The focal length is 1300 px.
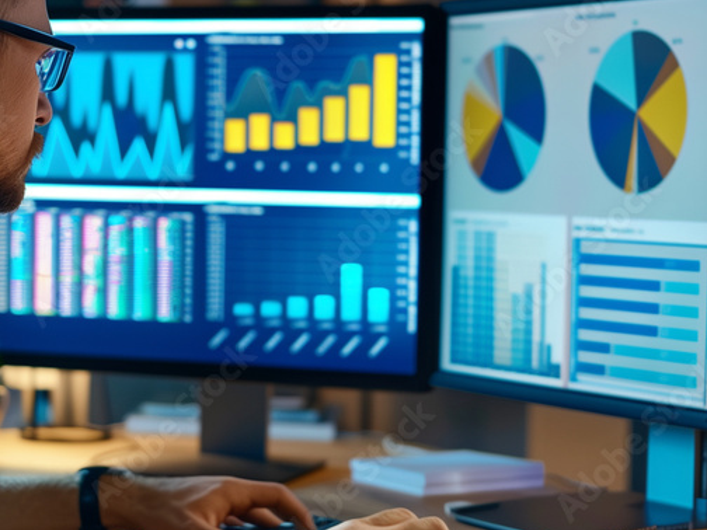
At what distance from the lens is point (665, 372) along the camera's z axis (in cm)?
129

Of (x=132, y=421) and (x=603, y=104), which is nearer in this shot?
(x=603, y=104)

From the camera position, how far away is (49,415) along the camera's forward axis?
1.78 metres

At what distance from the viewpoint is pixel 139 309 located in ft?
5.12

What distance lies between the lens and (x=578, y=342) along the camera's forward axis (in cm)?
136

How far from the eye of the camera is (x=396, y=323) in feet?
4.91

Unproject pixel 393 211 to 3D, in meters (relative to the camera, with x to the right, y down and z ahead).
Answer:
(0.05, -0.06, 1.49)

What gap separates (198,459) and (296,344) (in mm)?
202

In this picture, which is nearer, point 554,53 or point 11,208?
point 11,208

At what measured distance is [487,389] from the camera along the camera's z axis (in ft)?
4.77

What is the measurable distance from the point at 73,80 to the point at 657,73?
70 cm

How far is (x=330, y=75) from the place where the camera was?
149cm

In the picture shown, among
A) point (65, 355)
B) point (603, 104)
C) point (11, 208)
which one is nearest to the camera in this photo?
point (11, 208)

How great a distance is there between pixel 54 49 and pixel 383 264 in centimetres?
53

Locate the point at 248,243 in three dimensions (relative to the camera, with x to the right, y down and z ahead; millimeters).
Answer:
(-123, -26, 1522)

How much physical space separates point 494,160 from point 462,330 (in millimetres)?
194

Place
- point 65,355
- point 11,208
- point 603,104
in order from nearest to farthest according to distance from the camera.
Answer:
point 11,208 → point 603,104 → point 65,355

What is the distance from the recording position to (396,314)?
58.9 inches

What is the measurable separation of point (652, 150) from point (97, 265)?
0.67 m

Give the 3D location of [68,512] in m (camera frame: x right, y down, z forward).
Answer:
(-0.26, 0.23, 1.19)

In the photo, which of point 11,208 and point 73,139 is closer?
point 11,208

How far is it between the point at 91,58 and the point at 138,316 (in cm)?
32

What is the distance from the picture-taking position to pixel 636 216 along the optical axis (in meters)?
1.31
